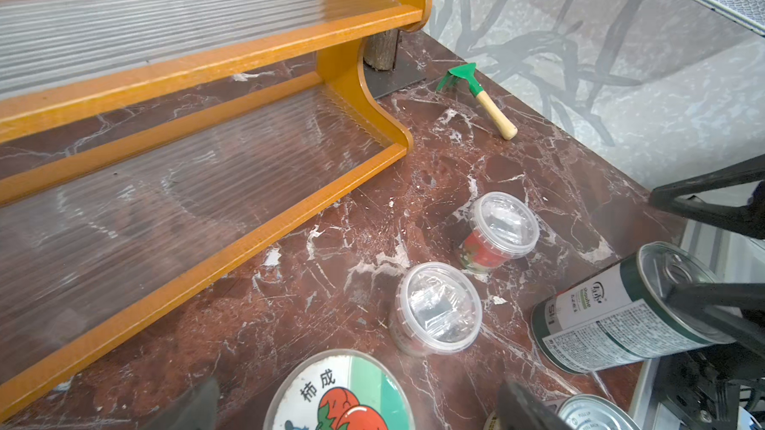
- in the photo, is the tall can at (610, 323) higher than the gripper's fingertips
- yes
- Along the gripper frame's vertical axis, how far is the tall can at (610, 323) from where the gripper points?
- down by 7.6 cm
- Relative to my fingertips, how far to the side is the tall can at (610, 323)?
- right by 20.6 cm
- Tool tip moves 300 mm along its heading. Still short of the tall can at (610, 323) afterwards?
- no
